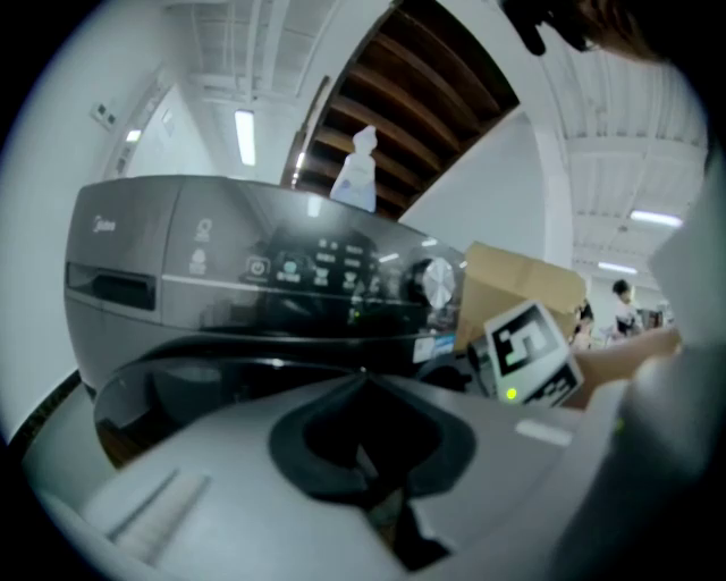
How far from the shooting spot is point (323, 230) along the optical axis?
5.72 inches

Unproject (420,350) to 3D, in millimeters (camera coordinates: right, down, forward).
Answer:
(77, 82, 223)

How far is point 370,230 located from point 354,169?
0.446ft

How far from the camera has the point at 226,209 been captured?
0.11 meters

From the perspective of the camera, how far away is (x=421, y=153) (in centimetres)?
124.5

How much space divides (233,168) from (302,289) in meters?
3.89

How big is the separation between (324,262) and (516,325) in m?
0.17

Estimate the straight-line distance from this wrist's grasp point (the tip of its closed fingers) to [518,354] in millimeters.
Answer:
108

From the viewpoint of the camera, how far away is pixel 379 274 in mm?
175

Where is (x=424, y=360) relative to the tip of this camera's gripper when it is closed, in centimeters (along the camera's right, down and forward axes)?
(8.0, 4.8, 12.2)

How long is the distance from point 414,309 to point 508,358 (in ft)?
0.38

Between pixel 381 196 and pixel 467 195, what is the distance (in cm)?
84.0

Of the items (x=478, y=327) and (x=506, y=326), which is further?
(x=478, y=327)

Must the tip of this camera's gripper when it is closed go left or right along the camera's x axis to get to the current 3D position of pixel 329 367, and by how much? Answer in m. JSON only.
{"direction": "left", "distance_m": 0.044}

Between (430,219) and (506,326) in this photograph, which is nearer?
(506,326)

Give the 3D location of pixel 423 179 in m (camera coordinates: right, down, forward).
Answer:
(0.632, -1.193, 1.584)

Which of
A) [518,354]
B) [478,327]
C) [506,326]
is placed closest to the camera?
[518,354]

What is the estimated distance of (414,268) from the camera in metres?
0.20

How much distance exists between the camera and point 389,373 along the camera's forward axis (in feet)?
0.67

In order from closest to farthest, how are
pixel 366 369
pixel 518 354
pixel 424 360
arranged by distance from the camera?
pixel 518 354 < pixel 366 369 < pixel 424 360

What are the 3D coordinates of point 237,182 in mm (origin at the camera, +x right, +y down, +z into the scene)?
(-107, -92, 109)

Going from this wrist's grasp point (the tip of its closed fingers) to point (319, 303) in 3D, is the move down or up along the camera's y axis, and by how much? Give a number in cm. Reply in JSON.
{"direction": "up", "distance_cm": 4.2}

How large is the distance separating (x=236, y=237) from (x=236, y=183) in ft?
0.16

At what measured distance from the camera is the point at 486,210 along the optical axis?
1183 millimetres

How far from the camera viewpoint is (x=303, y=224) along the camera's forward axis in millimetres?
137

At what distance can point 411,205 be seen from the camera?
1.80 meters
